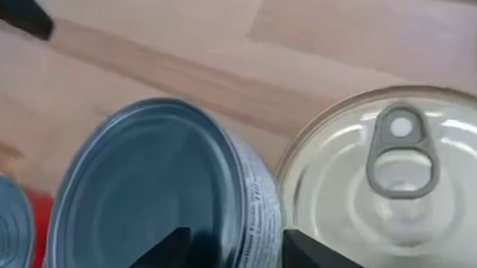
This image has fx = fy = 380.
**If air were blown at the plain-faced tin located at (155, 198) from the photo's middle outward, which way would the plain-faced tin located at (155, 198) be pushed, left or right?**
left

**Splitting the image down the middle, would the right piece hold more or less of the pull-tab tin located at (414, 192) than the left piece?**
more

